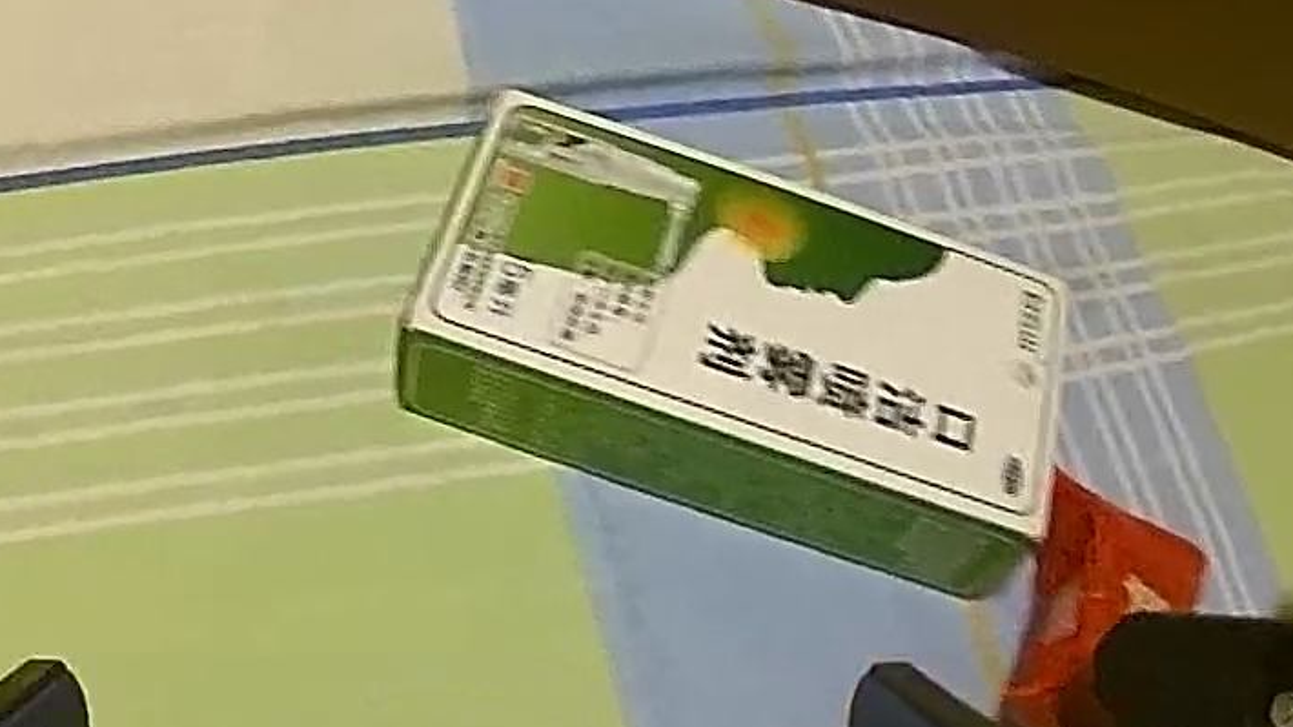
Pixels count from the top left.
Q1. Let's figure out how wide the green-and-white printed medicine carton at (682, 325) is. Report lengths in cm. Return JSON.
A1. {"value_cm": 6.1}

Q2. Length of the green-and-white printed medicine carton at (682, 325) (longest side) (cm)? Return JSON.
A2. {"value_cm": 11.3}

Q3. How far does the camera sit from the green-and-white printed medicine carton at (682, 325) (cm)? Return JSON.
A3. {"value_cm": 22.6}

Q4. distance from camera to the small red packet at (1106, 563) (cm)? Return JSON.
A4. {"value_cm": 21.7}

